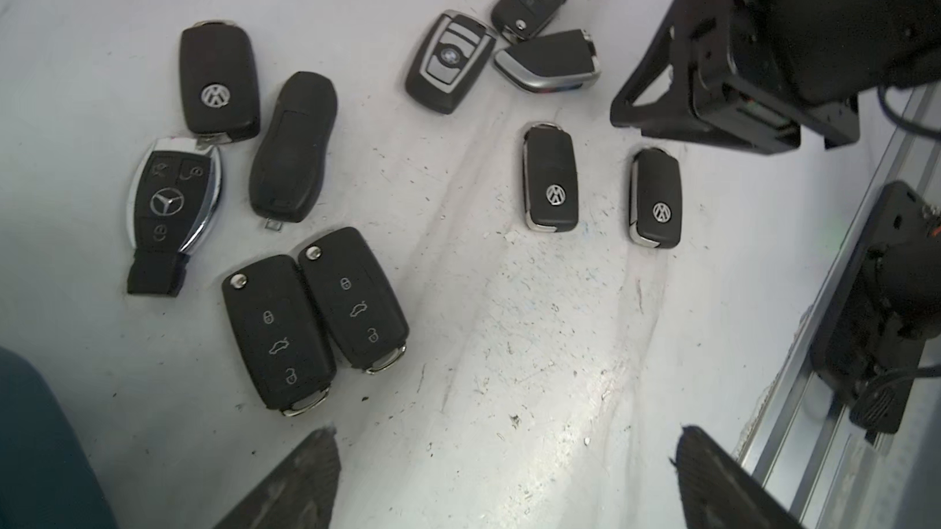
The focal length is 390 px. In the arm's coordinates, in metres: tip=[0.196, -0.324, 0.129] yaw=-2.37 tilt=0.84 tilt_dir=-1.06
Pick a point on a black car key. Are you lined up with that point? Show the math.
Black car key: at (274, 322)
Where the gripper would land, going straight down: (436, 405)
Error right in the picture ≈ -0.077 m
Error up in the picture ≈ 0.036 m
Picture right, in the arm's axes = (cos(yaw), sin(yaw)) = (cos(-2.37), sin(-2.37)) = (-0.717, -0.697)
Picture up, in the arm's axes = (-sin(yaw), cos(yaw)) = (0.697, -0.717)
Move = error right × picture right + error up × picture up = -0.077 × (-0.717, -0.697) + 0.036 × (0.697, -0.717) = (0.080, 0.028) m
Target = tip + move = (0.196, -0.324) + (0.080, 0.028) = (0.276, -0.296) m
Length of the move = √(0.080² + 0.028²) = 0.085 m
Lined up (within 0.02 m)? 0.085 ≥ 0.02, so no
